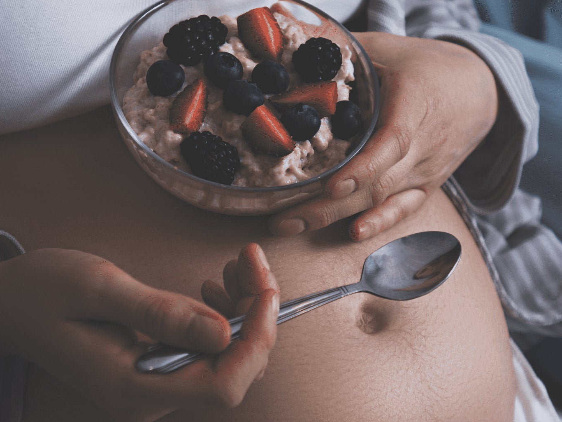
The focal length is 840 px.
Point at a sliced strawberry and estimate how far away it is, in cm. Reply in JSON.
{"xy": [310, 97], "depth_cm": 41.0}
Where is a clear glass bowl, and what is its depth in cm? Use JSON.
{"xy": [214, 7], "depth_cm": 44.9}
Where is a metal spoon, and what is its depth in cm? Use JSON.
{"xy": [378, 280], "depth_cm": 43.6}
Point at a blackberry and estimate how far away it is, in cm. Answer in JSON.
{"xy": [194, 39], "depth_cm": 41.0}
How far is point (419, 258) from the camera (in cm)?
45.0
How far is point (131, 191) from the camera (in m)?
0.447
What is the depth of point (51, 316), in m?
0.360
